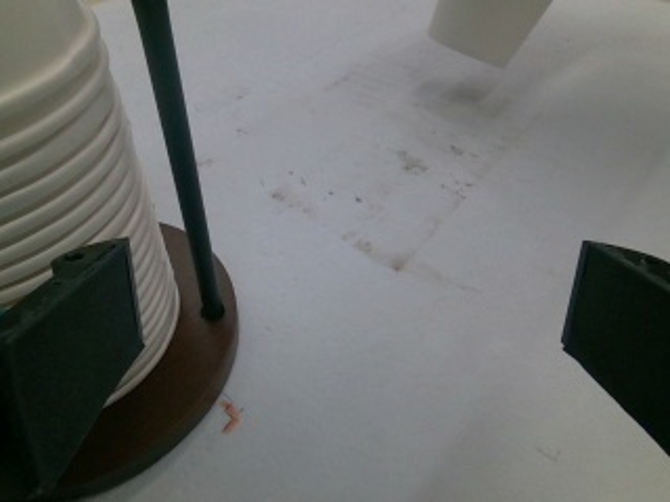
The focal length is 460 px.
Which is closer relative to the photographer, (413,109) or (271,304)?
(271,304)

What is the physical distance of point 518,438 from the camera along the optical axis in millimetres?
151

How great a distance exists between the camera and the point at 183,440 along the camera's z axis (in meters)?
0.141

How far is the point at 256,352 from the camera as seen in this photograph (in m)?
0.165

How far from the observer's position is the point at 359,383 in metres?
0.159

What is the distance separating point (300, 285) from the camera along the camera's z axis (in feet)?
0.614

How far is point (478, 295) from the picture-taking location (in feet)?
0.625

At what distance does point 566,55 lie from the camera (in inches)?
14.31

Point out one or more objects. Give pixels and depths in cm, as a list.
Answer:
- thin black rod [179,157]: 11.3 cm

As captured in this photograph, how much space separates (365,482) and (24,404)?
10.8 cm

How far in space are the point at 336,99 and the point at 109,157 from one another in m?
0.213

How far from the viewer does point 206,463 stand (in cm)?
13.7

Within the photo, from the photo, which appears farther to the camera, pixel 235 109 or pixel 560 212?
pixel 235 109

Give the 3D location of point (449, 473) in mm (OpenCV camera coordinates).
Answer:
(35, 69, 142)

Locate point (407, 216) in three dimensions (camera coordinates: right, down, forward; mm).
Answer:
(34, -17, 220)

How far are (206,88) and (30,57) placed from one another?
0.756 feet

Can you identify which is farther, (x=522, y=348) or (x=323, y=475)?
(x=522, y=348)

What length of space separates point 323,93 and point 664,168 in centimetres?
20.4
